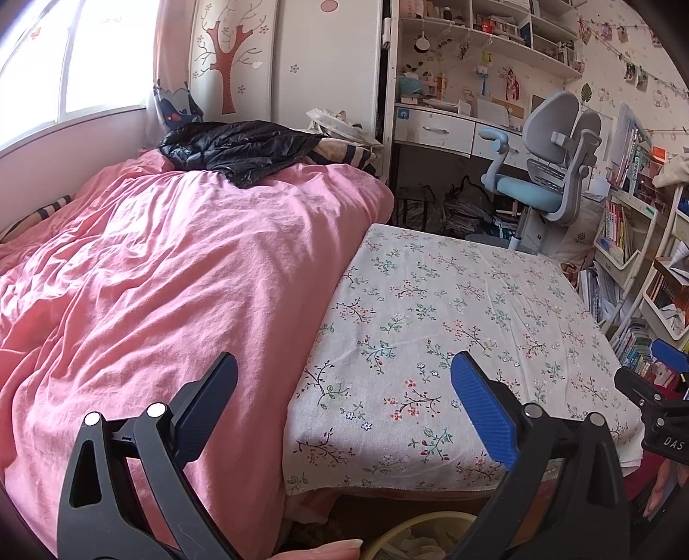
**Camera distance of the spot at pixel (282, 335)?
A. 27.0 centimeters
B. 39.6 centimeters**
A

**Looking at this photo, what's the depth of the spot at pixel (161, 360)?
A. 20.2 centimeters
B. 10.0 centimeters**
A

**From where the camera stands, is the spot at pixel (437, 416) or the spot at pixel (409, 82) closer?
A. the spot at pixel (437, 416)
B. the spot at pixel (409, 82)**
A

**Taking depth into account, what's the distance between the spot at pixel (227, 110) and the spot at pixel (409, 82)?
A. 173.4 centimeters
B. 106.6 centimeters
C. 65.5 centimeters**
B

